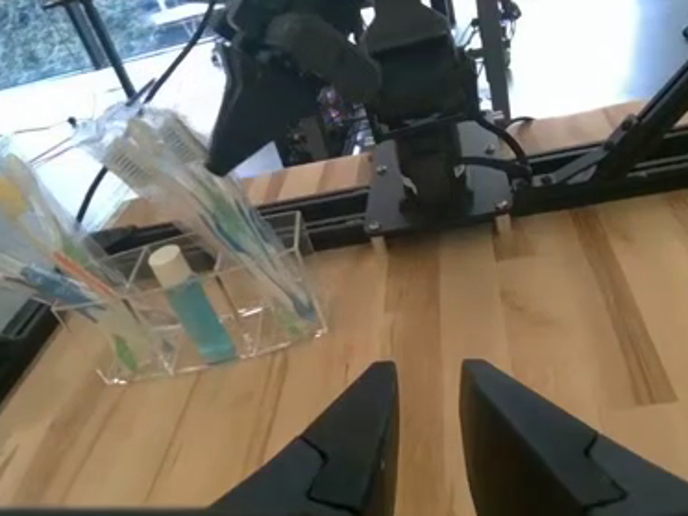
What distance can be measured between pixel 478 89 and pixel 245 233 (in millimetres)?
215

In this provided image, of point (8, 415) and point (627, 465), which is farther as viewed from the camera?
point (8, 415)

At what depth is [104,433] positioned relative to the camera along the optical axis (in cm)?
42.7

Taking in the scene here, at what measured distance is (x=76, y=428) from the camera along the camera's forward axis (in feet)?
1.449

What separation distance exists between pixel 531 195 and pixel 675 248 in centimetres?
12.2

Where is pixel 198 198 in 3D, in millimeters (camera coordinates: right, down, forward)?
(-93, -38, 394)

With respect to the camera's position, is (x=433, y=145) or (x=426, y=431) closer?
(x=426, y=431)

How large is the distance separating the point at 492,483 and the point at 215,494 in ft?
1.016

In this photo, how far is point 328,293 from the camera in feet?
1.613

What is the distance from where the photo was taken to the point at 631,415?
12.51 inches

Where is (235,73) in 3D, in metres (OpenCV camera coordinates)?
(-0.061, -0.105, 0.350)

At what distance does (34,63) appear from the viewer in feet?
15.287

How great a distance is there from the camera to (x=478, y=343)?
39.7cm

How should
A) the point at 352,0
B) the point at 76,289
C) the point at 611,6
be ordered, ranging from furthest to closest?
the point at 611,6 > the point at 76,289 > the point at 352,0

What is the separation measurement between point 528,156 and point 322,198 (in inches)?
7.79

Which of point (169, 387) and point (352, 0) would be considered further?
point (169, 387)

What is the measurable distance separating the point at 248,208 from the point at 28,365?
0.267 m

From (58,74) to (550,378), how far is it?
5.113 metres

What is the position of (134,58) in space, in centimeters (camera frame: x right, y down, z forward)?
(-149.0, -142.3, 440.5)

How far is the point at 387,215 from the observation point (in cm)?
51.9

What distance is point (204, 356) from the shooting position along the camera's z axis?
1.486 ft

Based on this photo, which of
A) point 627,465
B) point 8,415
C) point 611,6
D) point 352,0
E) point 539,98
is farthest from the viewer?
point 611,6

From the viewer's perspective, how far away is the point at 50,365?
1.695 feet
